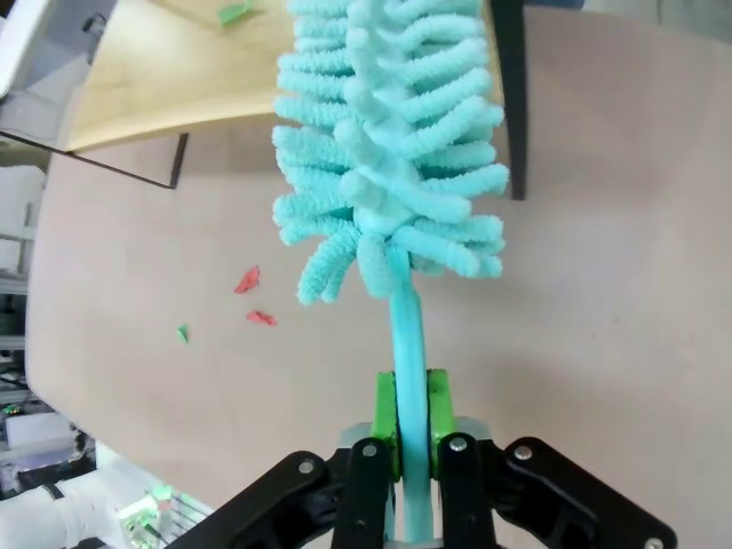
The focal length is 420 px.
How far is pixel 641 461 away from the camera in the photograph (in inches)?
10.54

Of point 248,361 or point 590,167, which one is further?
point 248,361

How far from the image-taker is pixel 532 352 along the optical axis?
12.24 inches

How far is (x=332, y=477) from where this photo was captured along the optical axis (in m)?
0.100

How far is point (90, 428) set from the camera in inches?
20.08

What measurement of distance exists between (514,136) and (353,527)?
1.091ft

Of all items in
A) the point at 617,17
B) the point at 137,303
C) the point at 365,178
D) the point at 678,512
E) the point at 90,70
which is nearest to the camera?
the point at 365,178

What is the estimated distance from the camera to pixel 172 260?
45.5 centimetres

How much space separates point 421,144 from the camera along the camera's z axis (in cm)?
11.1

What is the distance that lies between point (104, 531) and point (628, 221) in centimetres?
84.2

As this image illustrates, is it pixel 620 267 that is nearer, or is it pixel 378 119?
pixel 378 119

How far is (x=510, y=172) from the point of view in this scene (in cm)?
32.4

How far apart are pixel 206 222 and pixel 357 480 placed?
1.315ft

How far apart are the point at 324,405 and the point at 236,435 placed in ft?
0.372

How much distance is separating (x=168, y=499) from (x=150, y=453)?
0.232 meters

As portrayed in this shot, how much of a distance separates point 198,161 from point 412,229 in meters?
0.410

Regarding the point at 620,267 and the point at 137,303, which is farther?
the point at 137,303

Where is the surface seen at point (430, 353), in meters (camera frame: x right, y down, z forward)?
(0.061, 0.057, 0.341)

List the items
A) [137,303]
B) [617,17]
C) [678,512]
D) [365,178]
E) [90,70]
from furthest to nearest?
[137,303] > [90,70] > [617,17] > [678,512] > [365,178]

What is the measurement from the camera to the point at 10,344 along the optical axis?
1.426m

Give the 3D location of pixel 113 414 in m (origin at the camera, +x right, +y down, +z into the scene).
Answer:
(-0.335, 0.178, 0.487)

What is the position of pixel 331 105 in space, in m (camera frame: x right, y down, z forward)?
(-0.008, -0.055, 0.119)

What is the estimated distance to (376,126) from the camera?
4.43 inches
